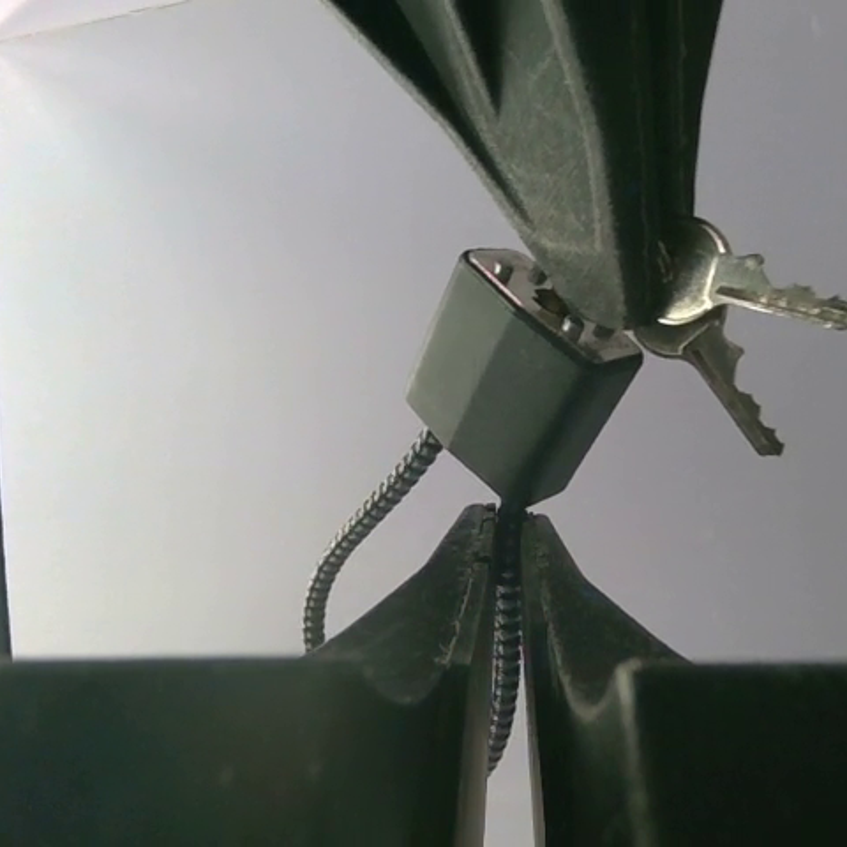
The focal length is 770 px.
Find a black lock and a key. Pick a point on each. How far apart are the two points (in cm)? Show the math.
Black lock: pixel (524, 371), depth ≈ 11.9 cm
Key: pixel (690, 343), depth ≈ 10.8 cm
Offset across the image ≈ 2.4 cm
Depth offset = 11.9 - 10.8 = 1.1 cm
Straight-line distance = sqrt(offset across the image^2 + depth offset^2) = sqrt(2.4^2 + 1.1^2) = 2.6 cm
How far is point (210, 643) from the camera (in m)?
0.723
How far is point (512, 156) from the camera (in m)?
0.109
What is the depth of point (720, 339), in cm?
10.7
